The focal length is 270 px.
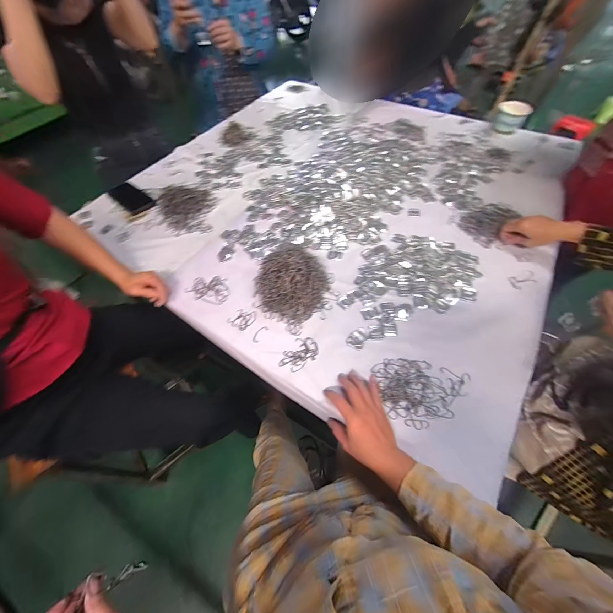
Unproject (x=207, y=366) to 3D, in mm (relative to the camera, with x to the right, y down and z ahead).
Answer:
(-454, 276, 1230)

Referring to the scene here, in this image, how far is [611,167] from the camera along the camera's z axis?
1.995 feet

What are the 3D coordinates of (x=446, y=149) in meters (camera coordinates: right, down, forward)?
(0.483, -0.541, 0.924)

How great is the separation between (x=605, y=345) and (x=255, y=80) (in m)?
1.669

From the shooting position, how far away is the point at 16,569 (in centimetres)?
95.7

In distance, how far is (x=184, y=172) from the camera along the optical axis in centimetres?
90.9

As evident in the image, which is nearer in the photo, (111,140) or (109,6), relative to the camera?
(109,6)

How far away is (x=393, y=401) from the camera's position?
48.4 centimetres

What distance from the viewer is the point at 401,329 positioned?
568 mm

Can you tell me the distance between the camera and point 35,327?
51.7cm

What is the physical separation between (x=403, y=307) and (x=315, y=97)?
1116mm

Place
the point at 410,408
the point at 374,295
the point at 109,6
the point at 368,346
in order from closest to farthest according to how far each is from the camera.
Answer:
the point at 410,408
the point at 368,346
the point at 374,295
the point at 109,6

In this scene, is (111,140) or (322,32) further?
(322,32)

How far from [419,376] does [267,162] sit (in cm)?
82.7

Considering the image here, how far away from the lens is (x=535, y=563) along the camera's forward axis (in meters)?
0.268

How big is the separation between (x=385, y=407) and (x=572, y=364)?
484 millimetres

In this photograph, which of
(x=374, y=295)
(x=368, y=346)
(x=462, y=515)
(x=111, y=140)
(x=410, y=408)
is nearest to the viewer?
(x=462, y=515)

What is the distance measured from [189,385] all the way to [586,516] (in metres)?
1.234

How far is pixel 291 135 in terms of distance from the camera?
1002 millimetres

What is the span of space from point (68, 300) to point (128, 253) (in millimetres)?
170

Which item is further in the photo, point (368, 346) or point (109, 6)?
point (109, 6)

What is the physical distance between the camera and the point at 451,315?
0.575 m

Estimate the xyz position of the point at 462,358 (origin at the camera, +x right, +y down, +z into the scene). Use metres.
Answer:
(0.302, 0.101, 0.520)
